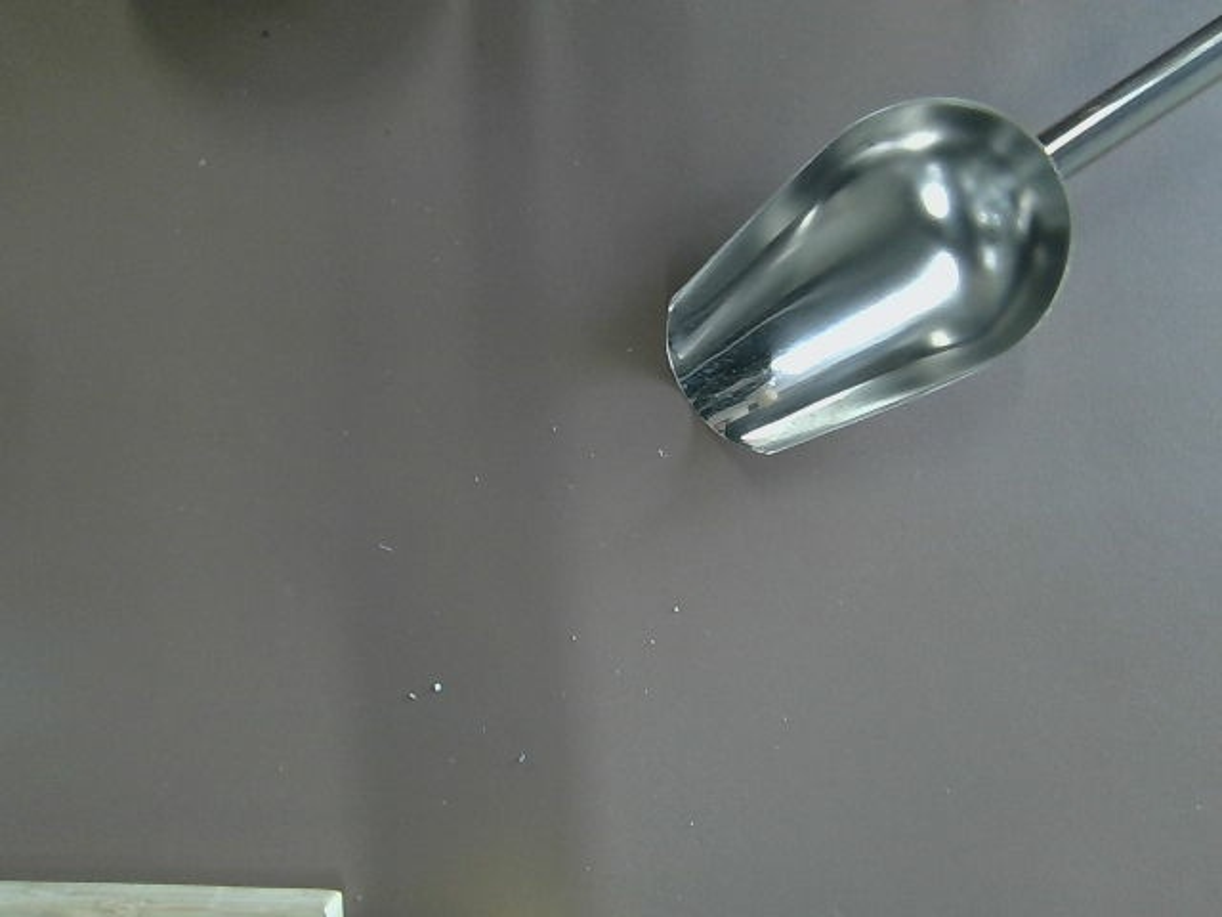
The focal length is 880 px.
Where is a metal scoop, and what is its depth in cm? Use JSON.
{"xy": [902, 262], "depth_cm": 32.1}
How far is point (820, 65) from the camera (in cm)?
34.7
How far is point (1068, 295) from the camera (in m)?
0.343
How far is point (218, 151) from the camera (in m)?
0.361
